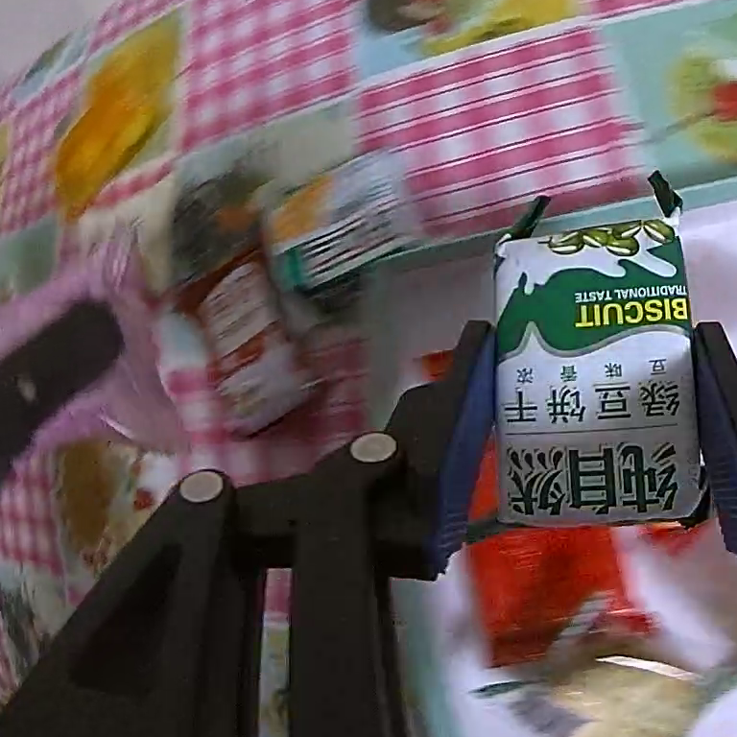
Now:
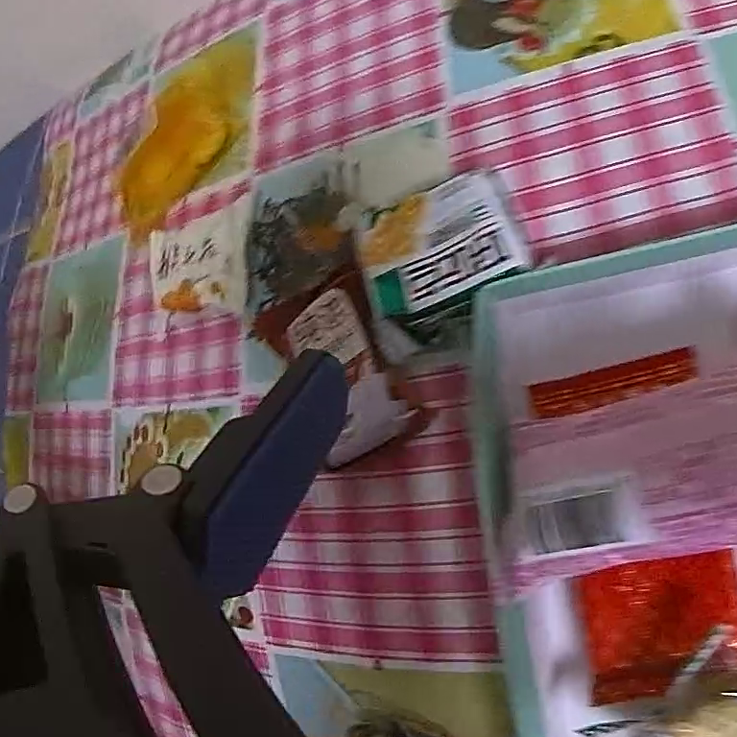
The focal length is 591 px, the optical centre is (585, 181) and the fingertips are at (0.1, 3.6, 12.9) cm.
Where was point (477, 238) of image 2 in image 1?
[372, 216]
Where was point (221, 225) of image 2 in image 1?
[147, 204]
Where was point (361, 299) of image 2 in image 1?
[267, 275]
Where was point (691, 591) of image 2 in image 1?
[570, 557]
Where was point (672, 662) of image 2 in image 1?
[553, 626]
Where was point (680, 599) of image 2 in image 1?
[560, 564]
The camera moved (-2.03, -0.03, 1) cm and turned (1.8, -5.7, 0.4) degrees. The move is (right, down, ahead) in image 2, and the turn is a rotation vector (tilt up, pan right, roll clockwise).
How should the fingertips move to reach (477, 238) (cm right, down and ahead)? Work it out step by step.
Match in image 1: (372, 216)
Lens distortion: too large to triangulate
Estimated depth ≈ 21.9 cm
Right of the camera = (x − centre x) × depth / focal length = (477 − 585) × 21.9 / 591 = -4.0 cm
Down from the camera = (y − centre y) × depth / focal length = (238 − 181) × 21.9 / 591 = 2.1 cm
From the fingertips = (right, down, depth) − fingertips = (-4.0, 2.1, 21.9) − (0.1, 3.6, 12.9) = (-4.1, -1.5, 9.0) cm
Between the fingers? no
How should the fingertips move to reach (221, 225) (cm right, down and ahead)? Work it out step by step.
Match in image 1: (147, 204)
Lens distortion: too large to triangulate
Estimated depth ≈ 26.8 cm
Right of the camera ≈ -19.2 cm
Down from the camera ≈ 2.3 cm
From the fingertips = (right, down, depth) − fingertips = (-19.2, 2.3, 26.8) − (0.1, 3.6, 12.9) = (-19.3, -1.3, 13.9) cm
Between the fingers? no
